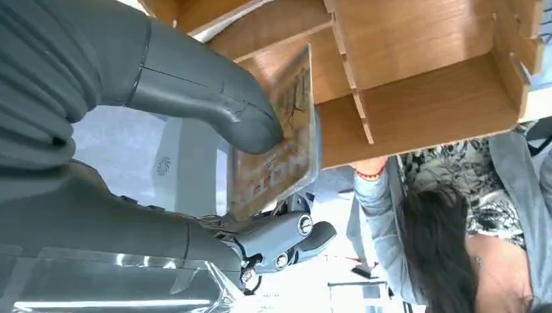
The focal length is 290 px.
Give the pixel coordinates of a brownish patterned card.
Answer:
(280, 142)

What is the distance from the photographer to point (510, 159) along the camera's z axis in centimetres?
65.1

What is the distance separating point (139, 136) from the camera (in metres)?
1.817

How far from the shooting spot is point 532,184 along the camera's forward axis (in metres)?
0.618

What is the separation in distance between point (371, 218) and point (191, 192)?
0.693 m

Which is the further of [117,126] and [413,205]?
[117,126]

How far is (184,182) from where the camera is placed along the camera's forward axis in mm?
1124

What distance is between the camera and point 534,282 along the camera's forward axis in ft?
1.922

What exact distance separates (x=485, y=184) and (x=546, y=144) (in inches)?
6.16

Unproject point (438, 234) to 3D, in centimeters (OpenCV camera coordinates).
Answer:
(35.2, 16.8, 62.6)

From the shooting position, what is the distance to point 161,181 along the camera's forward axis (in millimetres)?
1170

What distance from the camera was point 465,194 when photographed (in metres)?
0.673

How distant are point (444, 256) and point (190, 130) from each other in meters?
0.953

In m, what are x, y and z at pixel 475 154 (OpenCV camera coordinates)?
(0.488, -0.005, 0.709)

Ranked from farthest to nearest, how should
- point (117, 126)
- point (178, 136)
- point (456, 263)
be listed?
point (117, 126)
point (178, 136)
point (456, 263)

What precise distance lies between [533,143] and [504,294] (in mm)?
346

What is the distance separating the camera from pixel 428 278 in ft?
2.032

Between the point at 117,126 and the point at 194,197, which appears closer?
the point at 194,197
